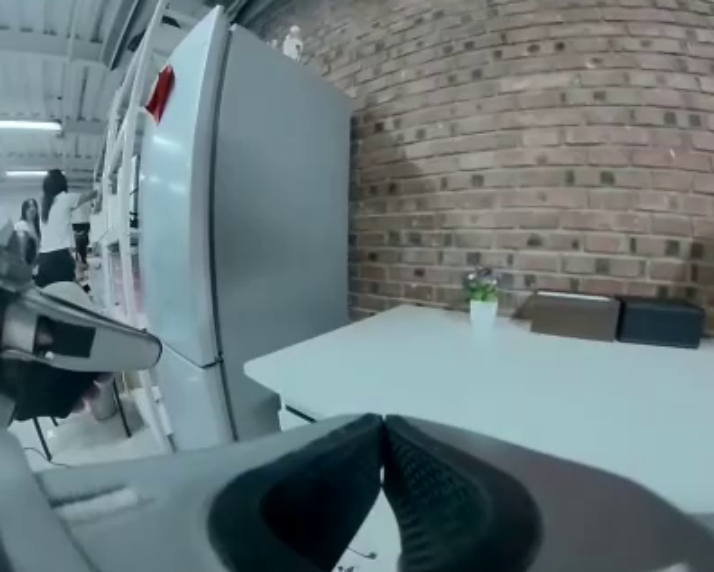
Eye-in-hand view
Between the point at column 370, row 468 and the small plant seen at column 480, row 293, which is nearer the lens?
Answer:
point at column 370, row 468
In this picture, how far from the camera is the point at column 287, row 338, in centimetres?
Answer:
76.1
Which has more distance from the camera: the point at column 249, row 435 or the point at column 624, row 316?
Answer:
point at column 249, row 435
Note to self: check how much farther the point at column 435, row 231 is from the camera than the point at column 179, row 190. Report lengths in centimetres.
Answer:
28.9
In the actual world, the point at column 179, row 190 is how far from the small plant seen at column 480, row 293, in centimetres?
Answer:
73.0
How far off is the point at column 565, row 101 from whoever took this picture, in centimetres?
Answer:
52.9
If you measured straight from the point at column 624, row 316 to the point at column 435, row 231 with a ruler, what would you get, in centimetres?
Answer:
56.6
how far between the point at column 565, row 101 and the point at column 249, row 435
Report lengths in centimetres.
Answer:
125.0
